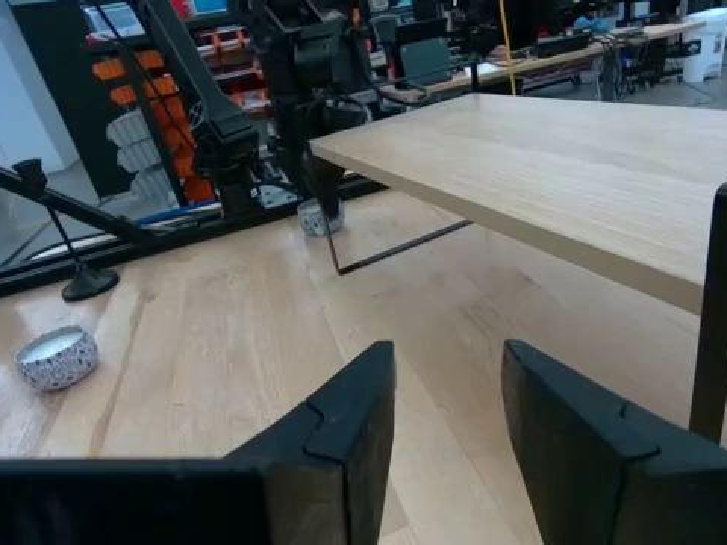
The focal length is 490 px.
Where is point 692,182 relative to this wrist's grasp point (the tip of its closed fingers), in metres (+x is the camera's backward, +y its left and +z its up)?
(-0.101, -0.130, 0.060)

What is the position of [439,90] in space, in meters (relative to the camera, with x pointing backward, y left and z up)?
(-2.282, -0.363, 0.857)

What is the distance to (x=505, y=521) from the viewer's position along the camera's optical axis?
24.4 centimetres

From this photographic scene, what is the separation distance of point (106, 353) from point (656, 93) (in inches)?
161.99

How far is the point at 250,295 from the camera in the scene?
0.544m

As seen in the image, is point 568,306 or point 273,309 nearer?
point 568,306

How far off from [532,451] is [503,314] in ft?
1.093

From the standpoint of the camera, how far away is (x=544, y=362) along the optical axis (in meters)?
0.089

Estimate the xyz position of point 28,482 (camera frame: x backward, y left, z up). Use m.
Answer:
(-0.037, 0.024, -0.015)

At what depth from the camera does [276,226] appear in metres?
0.737

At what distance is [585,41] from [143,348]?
120.95 inches

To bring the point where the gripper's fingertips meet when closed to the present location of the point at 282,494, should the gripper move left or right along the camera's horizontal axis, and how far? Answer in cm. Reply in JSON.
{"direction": "left", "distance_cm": 2.4}

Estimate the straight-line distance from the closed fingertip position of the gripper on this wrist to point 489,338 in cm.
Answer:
28.6

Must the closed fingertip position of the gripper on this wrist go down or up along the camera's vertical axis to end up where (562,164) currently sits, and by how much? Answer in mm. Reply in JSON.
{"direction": "up", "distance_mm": 80}

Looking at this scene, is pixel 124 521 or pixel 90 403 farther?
pixel 90 403

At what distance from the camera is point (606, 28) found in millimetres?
3040

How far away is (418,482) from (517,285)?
0.225 m

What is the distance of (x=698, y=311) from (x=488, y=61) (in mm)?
2861

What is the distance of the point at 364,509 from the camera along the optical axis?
0.231ft

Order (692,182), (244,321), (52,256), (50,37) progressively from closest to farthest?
(692,182), (244,321), (52,256), (50,37)

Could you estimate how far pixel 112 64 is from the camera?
256.8 cm

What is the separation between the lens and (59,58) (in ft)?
10.655

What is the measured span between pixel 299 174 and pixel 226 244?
5.98 inches

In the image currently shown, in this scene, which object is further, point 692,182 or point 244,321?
point 244,321

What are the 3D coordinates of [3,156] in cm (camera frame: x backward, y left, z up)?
(-381.1, 266.7, 86.2)

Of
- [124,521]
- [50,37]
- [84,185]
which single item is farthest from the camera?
[84,185]

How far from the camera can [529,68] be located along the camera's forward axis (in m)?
2.543
